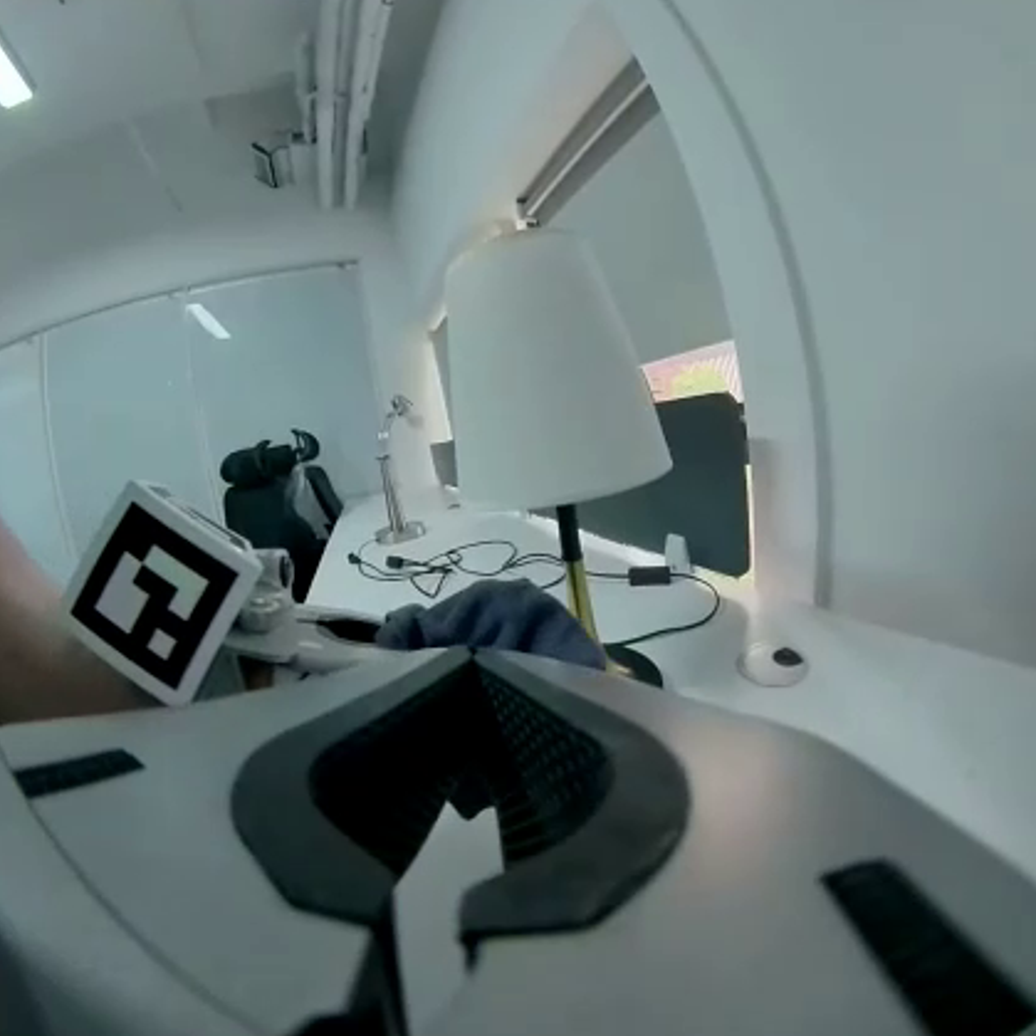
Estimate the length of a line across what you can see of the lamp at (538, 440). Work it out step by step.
True size ≈ 13.5 cm
Opposite edges: (458, 466), (654, 405)
Size in pixels = sqrt((654 - 458)^2 + (466 - 405)^2) = 205 px
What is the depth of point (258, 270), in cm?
200.3
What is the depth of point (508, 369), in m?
0.219
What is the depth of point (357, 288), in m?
2.237
